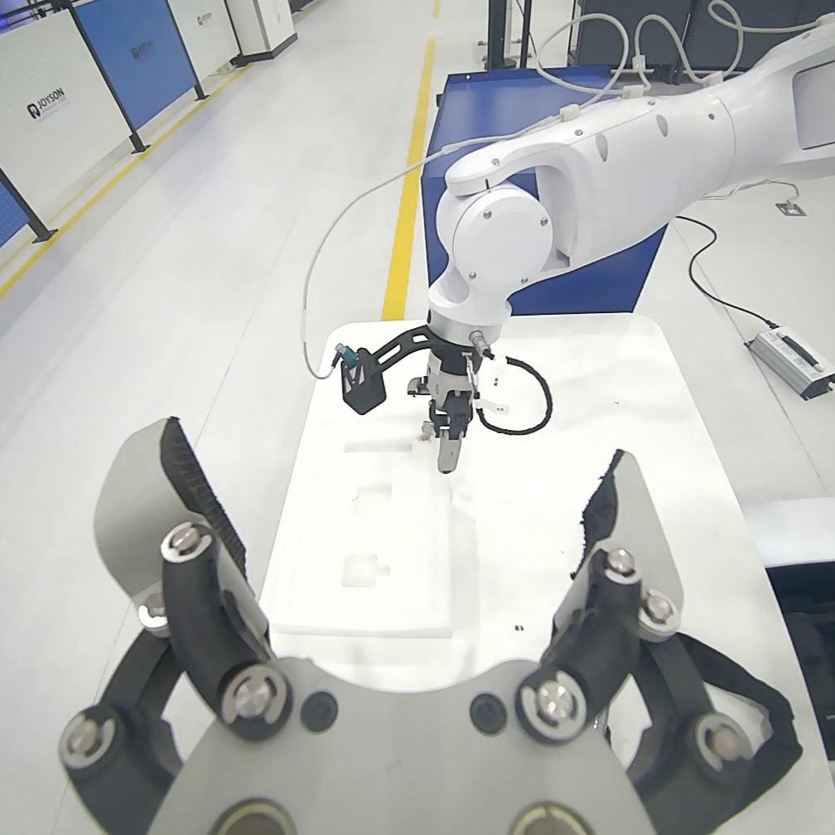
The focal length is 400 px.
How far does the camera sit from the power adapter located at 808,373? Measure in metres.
about 1.231 m
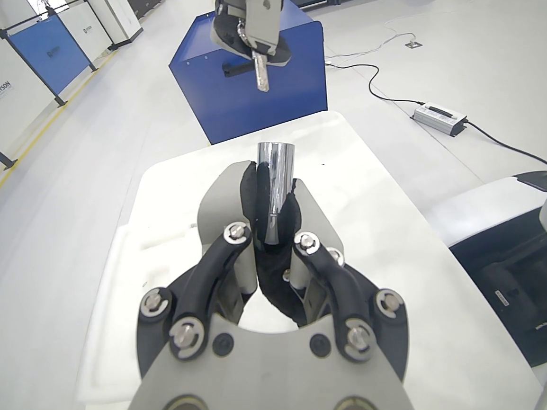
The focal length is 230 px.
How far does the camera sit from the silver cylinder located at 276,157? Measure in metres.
about 0.117 m
